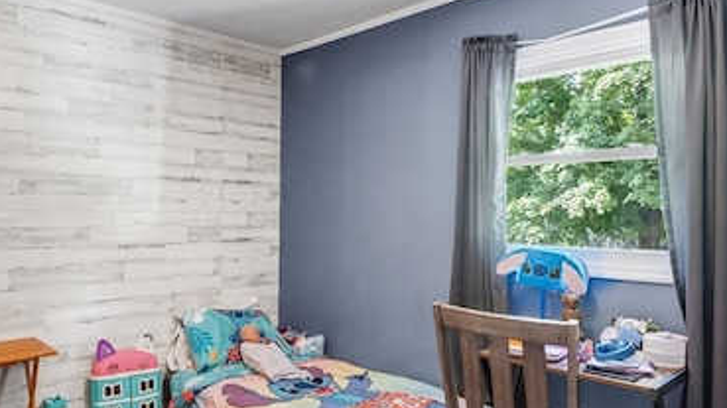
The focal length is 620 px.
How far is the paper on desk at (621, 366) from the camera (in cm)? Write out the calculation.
Opposite edges: (585, 368), (654, 368)
Physical size ≈ 25.8 cm
Size in the image = 654 − 585 = 69 px
Depth = focal length × physical size ÷ size in the image = 620 × 25.8 ÷ 69 = 231.8 cm
